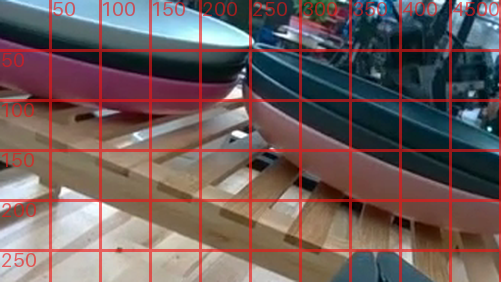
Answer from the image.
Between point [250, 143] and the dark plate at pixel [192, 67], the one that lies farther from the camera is point [250, 143].
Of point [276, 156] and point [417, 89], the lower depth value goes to point [276, 156].
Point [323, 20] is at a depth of 2720 millimeters.
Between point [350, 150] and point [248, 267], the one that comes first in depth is point [350, 150].
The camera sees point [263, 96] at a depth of 251 millimeters.
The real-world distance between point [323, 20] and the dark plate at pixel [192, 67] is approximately 2576 millimeters.
